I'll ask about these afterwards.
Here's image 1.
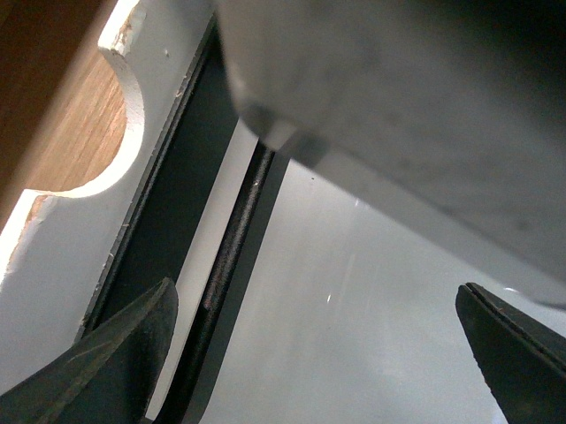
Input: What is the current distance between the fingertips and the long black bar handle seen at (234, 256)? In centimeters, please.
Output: 2.5 centimetres.
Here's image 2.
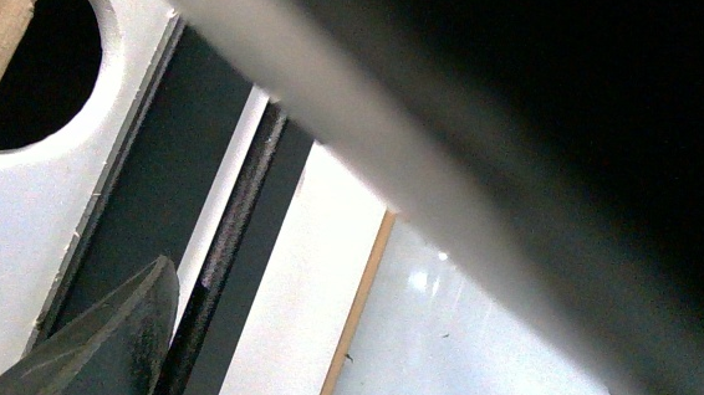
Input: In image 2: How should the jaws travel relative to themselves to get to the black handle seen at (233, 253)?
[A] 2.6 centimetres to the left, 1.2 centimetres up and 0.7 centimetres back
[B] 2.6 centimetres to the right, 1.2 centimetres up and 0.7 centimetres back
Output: A
